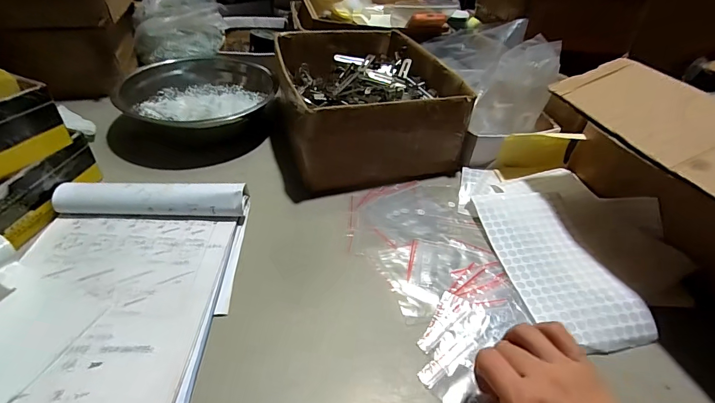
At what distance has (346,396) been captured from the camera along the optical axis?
33.6 centimetres

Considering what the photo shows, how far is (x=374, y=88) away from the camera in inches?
24.96

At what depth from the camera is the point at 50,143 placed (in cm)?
42.8

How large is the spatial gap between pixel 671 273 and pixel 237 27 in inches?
36.40

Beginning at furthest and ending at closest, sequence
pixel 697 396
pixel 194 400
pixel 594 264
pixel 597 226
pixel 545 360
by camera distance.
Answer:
pixel 597 226 → pixel 594 264 → pixel 697 396 → pixel 194 400 → pixel 545 360

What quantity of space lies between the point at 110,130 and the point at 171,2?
341mm

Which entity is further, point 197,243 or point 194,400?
point 197,243

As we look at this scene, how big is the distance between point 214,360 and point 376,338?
0.507 feet

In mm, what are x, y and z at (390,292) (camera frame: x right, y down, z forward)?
(37, 100, 414)

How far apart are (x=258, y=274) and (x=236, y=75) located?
15.77 inches

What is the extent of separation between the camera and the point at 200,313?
0.369m

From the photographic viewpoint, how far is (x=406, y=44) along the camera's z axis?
0.692 m

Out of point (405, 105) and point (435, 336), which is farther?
point (405, 105)

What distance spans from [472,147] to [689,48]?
0.294m

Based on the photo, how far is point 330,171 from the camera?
51.7 centimetres

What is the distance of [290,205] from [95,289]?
0.233 metres

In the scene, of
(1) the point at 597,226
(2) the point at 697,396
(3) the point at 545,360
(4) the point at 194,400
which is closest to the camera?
(3) the point at 545,360

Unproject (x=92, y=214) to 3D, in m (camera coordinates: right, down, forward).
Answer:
(-0.320, 0.016, 0.454)

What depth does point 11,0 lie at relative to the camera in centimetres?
69.0

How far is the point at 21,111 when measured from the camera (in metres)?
0.391

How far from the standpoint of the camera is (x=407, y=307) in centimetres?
39.9

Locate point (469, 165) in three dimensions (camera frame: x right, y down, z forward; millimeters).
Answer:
(173, -56, 581)

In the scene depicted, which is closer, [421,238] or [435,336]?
[435,336]
